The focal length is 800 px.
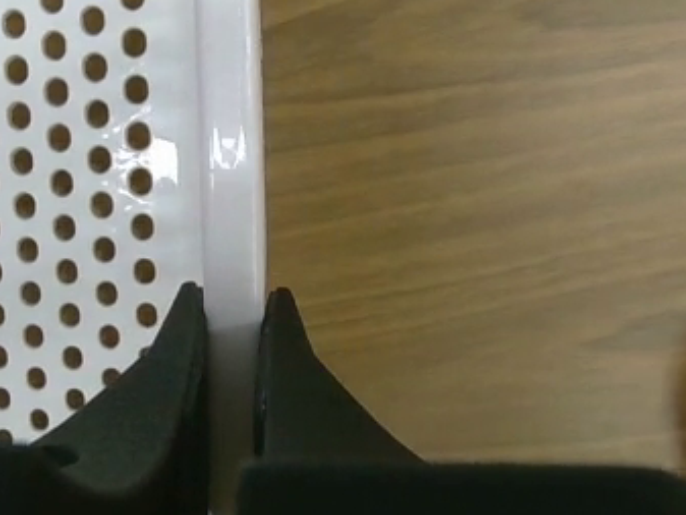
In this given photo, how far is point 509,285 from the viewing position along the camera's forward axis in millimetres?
229

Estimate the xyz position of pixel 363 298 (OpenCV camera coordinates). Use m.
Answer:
(0.005, 0.011, 0.228)

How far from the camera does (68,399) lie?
0.514 feet

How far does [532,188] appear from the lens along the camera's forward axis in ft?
0.74

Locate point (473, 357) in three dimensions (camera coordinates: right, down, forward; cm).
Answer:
(3.6, 2.8, 23.2)

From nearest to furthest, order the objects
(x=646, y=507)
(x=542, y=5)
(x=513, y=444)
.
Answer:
(x=646, y=507) → (x=542, y=5) → (x=513, y=444)

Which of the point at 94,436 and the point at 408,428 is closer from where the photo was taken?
the point at 94,436

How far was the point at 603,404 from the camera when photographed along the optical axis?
23.5 cm

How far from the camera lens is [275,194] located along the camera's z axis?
222 mm

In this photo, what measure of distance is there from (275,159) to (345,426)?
0.14 metres

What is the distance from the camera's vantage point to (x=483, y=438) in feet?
0.77

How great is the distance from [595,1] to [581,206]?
2.20 inches

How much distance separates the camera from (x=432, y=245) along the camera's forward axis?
0.23 meters

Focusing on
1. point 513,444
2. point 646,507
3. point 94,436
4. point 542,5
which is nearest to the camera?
point 646,507

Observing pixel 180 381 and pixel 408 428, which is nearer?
pixel 180 381

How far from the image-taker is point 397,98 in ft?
0.72

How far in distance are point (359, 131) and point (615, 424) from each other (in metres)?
0.11

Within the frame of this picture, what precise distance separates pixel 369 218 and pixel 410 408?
5.6 cm

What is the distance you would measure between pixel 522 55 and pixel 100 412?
0.17 metres

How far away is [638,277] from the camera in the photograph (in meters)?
0.23

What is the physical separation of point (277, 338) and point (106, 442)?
0.04 meters

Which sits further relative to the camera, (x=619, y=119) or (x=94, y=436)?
(x=619, y=119)

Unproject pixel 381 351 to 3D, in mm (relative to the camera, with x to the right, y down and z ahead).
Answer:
(11, 26, 231)
